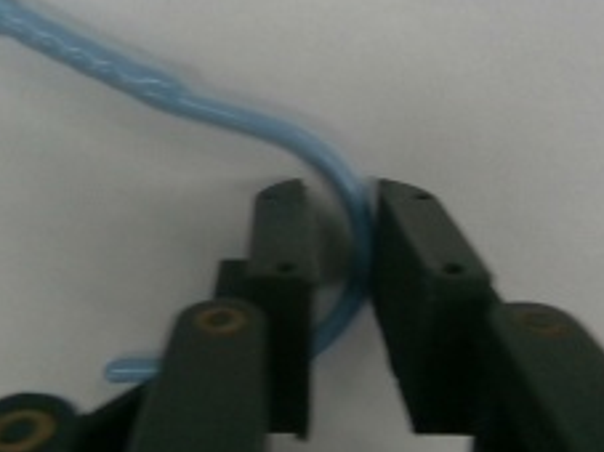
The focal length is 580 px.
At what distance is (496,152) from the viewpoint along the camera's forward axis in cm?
10.6

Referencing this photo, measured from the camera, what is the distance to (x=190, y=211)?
10.8 centimetres

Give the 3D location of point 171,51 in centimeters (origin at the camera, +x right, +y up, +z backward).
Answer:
(-2.3, 3.1, -10.1)

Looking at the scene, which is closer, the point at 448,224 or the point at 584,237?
the point at 448,224

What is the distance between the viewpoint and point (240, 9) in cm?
10.0

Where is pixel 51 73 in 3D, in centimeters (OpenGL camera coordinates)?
(-4.5, 2.8, -10.2)

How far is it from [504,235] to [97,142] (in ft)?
0.254

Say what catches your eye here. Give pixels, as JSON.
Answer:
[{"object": "blue wire hanger", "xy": [123, 73]}]

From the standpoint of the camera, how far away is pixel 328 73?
0.103m

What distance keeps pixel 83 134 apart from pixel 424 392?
0.241ft

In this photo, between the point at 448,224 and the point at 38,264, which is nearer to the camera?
the point at 448,224

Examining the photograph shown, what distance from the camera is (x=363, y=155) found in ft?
0.347

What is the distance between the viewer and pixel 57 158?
10.5 cm

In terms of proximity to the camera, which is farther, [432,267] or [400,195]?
[400,195]

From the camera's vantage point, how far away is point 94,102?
10.3cm

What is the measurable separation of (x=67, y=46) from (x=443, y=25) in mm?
66

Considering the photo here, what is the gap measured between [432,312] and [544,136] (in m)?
0.052

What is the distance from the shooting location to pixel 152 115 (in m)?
0.104
